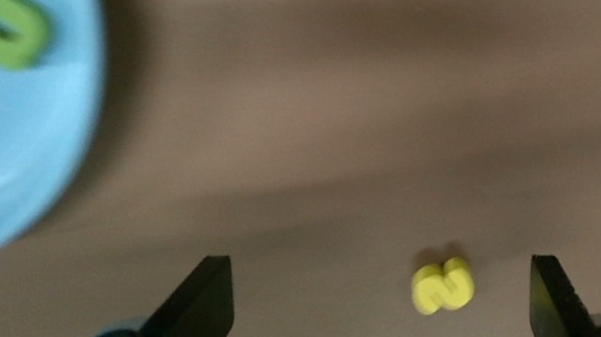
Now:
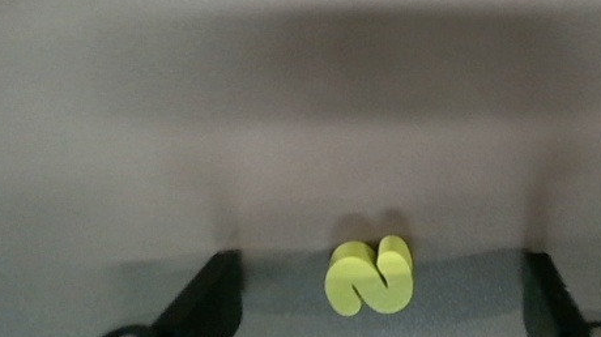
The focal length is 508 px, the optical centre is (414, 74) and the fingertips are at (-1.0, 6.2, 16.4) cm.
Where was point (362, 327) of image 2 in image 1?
[437, 320]
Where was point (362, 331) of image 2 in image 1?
[437, 323]
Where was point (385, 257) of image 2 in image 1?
[451, 274]
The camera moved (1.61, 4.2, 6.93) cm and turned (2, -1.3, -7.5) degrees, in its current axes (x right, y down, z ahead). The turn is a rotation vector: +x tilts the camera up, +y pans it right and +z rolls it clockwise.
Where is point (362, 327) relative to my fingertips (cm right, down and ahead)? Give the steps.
Match in image 1: (437, 320)
Lens distortion: small
With the camera's turn undone = (437, 320) rotated by (-2, 1.3, 7.5) degrees = (415, 344)
Disparity in x = 415 - 362 = 53 px
Pixels from centre = 415 - 414 = 1 px
Depth = (focal length * move right - pixels from centre * move ahead) / disparity = (508 * 1.61 - 1 * 6.93) / 53 = (817.88 - 6.93) / 53 = 810.95 / 53 = 15.3 cm
Right of the camera = (x - centre x) * depth / focal length = (362 - 414) * 15.3 / 508 = -1.6 cm
Down from the camera = (y - centre y) * depth / focal length = (327 - 74) * 15.3 / 508 = 7.6 cm
Offset = (right, down, depth) - fingertips = (-1.6, 7.6, 15.3) - (-1.0, 6.2, 16.4) = (-0.6, 1.4, -1.1) cm
Is that point where the fingertips would close? maybe
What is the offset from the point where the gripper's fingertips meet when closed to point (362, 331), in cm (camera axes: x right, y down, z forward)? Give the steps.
Match in image 1: (437, 323)
Lens distortion: small
With the camera's turn undone = (437, 323) rotated by (-2, 1.3, 7.5) degrees = (415, 347)
Disparity in x = 415 - 362 = 53 px
Pixels from centre = 415 - 414 = 1 px
Depth = (focal length * move right - pixels from centre * move ahead) / disparity = (508 * 1.61 - 1 * 6.93) / 53 = (817.88 - 6.93) / 53 = 810.95 / 53 = 15.3 cm
Right of the camera = (x - centre x) * depth / focal length = (362 - 414) * 15.3 / 508 = -1.6 cm
Down from the camera = (y - centre y) * depth / focal length = (331 - 74) * 15.3 / 508 = 7.7 cm
Offset = (right, down, depth) - fingertips = (-1.6, 7.7, 15.3) - (-1.0, 6.2, 16.4) = (-0.6, 1.5, -1.1) cm
Is that point where the fingertips would close? maybe
